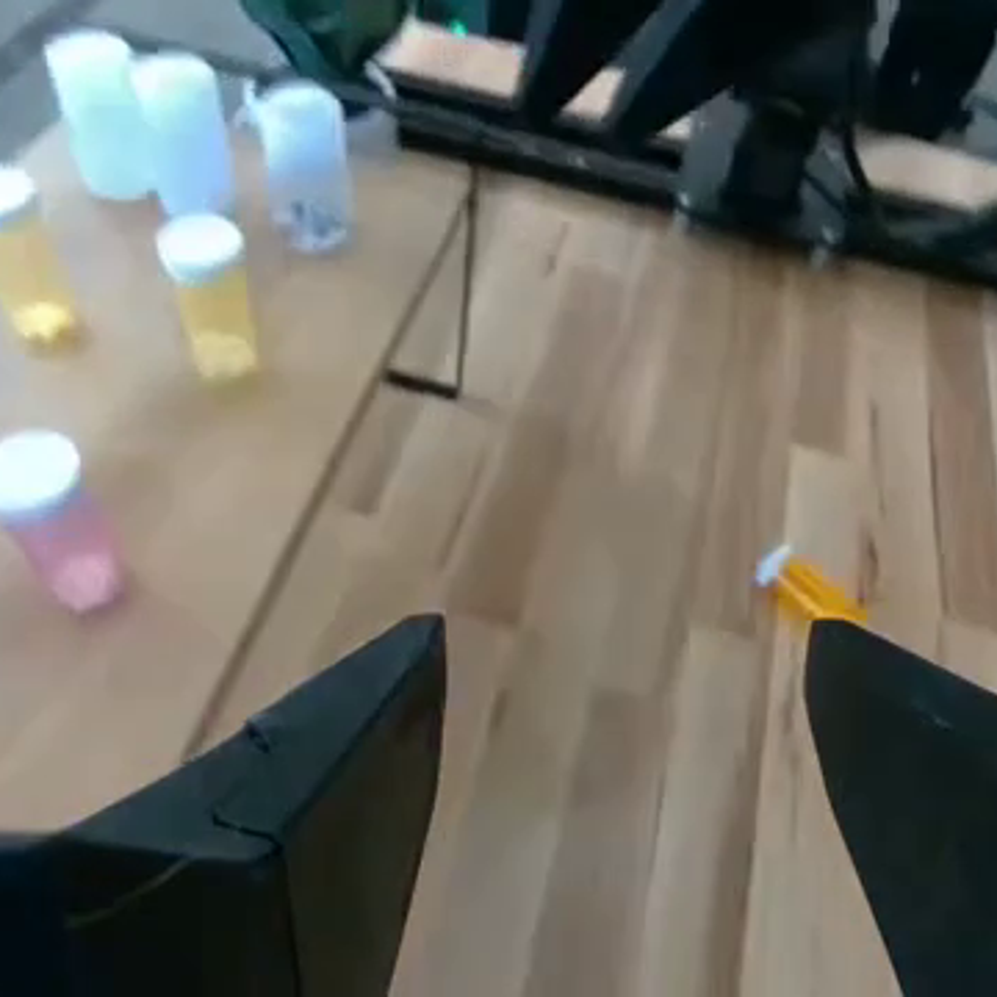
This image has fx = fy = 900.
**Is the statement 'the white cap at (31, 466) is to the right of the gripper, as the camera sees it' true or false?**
False.

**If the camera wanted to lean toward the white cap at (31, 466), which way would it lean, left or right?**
Left.

